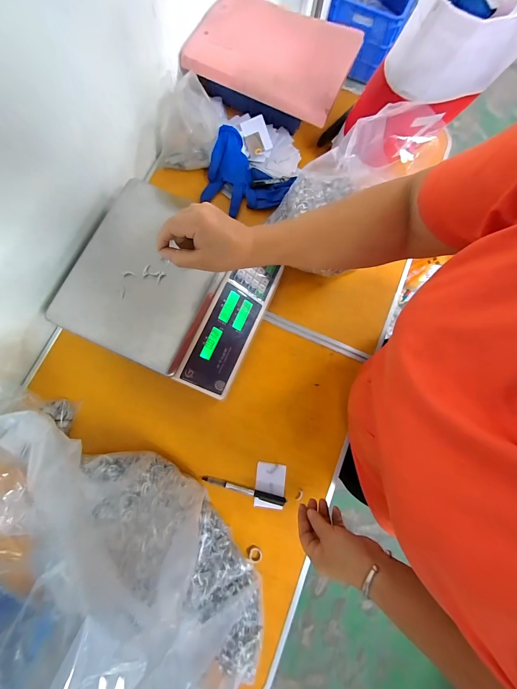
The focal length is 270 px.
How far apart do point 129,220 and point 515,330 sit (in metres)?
0.524

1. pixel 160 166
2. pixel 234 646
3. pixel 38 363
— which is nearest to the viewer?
pixel 234 646

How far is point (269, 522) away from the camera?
50.1 centimetres

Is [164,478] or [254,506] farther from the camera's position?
[254,506]

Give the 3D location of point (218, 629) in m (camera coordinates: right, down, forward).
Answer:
(-0.062, 0.423, 0.421)

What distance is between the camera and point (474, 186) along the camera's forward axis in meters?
0.214

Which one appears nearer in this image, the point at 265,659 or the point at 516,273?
the point at 516,273

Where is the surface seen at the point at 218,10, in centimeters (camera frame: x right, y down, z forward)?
(-8.6, -69.1, 54.0)

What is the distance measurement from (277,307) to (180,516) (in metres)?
0.402

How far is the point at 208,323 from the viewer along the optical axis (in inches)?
18.39

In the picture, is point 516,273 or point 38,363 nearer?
point 516,273

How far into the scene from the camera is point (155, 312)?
0.435 meters

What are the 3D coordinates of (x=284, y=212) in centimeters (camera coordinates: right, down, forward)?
(4.3, -23.5, 48.0)

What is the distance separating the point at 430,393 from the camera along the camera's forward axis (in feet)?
0.680

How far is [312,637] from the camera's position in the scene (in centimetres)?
110.7

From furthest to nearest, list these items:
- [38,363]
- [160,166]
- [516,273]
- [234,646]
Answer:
[160,166] → [38,363] → [234,646] → [516,273]

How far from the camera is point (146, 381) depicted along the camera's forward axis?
1.771 feet

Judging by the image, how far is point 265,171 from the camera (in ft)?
1.958

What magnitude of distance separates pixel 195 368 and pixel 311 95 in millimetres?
568

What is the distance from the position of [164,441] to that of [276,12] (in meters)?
0.883

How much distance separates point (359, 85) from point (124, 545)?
6.198 feet

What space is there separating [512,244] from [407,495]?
18.1 cm

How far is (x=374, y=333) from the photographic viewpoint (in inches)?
22.23
